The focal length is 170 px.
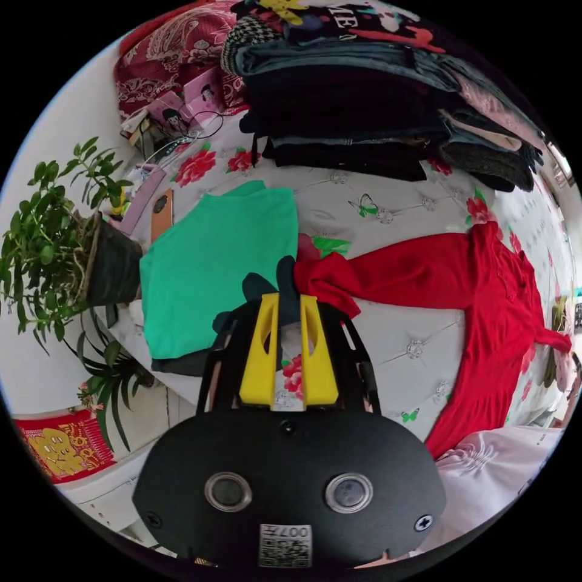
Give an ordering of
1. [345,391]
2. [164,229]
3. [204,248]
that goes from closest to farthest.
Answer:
[345,391] → [204,248] → [164,229]

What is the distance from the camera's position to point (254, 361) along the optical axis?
7.4cm

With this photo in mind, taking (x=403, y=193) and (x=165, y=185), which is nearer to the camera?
(x=403, y=193)

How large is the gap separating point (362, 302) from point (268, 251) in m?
0.15

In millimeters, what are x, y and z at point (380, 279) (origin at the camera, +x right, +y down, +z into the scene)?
(128, -25, 230)

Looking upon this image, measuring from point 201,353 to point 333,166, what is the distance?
39.0cm

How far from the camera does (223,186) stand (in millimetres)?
296

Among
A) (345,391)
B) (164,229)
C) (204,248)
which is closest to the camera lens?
(345,391)

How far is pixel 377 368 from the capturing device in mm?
230

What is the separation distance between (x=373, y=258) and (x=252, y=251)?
0.579ft

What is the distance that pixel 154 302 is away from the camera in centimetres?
21.6

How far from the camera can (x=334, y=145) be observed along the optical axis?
229 millimetres

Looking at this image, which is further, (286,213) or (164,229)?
(164,229)

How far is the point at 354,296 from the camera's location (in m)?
0.23

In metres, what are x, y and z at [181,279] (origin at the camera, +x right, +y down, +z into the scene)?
(-0.167, -0.025, 0.222)

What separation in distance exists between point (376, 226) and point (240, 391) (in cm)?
28.6

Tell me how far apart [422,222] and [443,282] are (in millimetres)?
110

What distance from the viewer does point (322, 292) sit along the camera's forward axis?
0.662 ft

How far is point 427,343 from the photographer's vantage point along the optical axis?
218mm

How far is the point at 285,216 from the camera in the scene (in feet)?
0.76

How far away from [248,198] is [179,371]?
0.31 m

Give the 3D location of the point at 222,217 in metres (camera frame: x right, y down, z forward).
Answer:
(-0.108, -0.121, 0.232)

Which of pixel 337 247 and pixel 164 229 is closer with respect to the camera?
pixel 337 247
